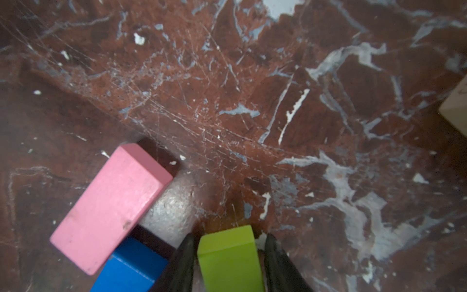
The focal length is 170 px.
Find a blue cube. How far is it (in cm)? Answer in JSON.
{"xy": [133, 268], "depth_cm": 8.3}
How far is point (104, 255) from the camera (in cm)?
8.3
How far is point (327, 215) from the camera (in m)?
0.095
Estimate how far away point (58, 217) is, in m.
0.099
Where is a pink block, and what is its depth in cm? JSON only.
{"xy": [124, 190], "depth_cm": 8.1}
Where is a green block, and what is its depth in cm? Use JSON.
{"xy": [227, 252], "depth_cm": 8.2}
